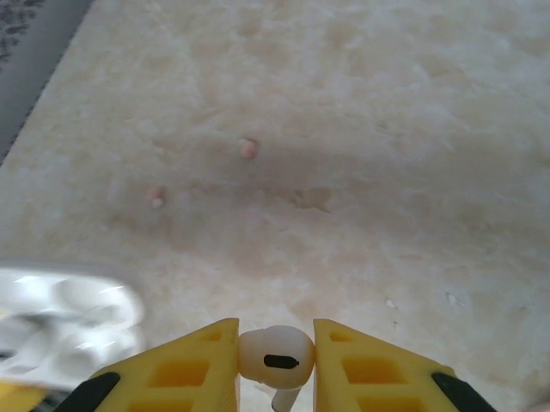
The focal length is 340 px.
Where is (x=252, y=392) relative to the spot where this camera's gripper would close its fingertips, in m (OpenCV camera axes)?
(-0.022, 0.136, 0.221)

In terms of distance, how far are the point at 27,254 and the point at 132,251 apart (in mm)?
175

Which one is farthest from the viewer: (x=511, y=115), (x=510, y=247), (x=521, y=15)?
(x=521, y=15)

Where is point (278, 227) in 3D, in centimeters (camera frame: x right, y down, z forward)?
(0.3, 1.9, 36.1)

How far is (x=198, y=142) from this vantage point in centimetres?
43.2

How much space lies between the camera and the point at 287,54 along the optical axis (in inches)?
17.13

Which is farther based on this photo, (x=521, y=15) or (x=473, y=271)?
(x=521, y=15)

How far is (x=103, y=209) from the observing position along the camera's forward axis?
44.3 centimetres

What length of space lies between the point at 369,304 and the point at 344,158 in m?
0.153

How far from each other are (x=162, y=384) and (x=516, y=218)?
329 millimetres

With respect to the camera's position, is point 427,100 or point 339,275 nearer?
point 339,275

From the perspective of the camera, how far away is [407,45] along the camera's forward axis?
15.17 inches

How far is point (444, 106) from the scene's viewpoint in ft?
1.144

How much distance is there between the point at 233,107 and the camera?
433 mm

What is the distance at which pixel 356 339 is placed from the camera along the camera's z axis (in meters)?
0.078

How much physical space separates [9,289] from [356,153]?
1.042 ft

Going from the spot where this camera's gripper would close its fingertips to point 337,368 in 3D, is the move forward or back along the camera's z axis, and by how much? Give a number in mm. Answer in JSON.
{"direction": "back", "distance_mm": 28}

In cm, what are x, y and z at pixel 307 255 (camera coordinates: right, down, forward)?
(3.2, 4.6, 34.2)

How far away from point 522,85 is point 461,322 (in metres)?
0.241

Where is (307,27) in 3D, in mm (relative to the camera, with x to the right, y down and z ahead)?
(42, -240, 440)

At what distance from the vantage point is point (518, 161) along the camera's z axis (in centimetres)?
31.0

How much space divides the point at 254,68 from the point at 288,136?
120 millimetres

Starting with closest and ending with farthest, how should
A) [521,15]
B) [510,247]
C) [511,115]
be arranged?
[510,247], [511,115], [521,15]

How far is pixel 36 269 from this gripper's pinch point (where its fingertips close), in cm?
8.0

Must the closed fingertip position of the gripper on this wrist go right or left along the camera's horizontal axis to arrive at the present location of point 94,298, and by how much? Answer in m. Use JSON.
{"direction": "left", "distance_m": 0.058}

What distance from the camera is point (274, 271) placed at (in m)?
0.346

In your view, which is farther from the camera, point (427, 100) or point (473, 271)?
point (427, 100)
